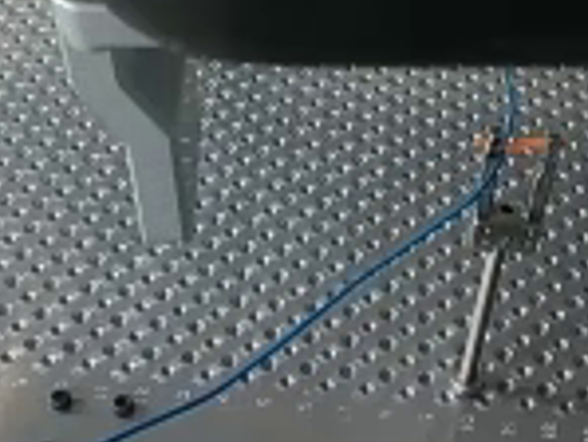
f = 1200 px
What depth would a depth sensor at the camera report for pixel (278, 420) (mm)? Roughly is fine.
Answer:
585
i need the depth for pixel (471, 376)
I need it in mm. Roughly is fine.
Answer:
598
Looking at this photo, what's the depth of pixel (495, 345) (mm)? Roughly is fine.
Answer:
624
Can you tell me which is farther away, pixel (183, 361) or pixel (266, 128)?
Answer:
pixel (266, 128)
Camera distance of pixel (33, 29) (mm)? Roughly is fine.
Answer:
801
